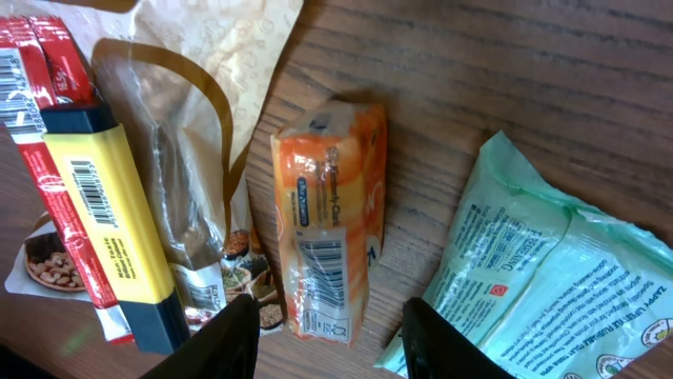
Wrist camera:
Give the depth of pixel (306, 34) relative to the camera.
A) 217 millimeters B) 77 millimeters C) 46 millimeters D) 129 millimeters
D
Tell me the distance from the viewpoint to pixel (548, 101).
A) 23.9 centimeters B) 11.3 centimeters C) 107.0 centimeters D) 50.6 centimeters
B
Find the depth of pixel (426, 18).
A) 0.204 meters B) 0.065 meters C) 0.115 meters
C
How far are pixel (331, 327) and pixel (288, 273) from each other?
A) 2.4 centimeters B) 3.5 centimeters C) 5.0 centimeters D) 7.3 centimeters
A
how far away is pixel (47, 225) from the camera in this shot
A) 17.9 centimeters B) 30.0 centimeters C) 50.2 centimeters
A
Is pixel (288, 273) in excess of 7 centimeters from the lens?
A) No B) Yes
B
